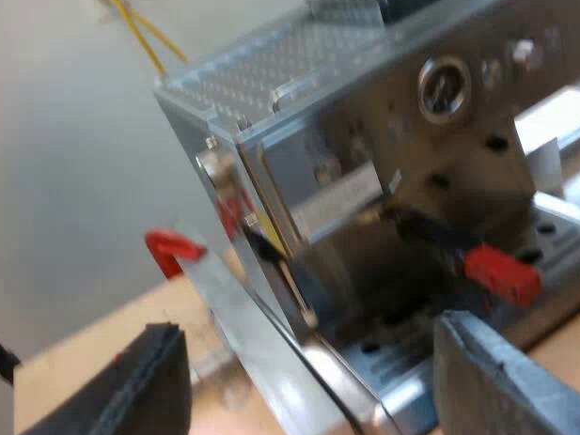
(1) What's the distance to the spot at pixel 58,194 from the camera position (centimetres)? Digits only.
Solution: 133.4
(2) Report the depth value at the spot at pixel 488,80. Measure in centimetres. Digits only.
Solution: 42.4
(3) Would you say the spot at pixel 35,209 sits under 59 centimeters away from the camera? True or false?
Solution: false
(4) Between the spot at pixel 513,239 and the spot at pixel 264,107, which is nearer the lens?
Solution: spot at pixel 264,107
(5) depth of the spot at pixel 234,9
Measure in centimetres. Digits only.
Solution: 141.3
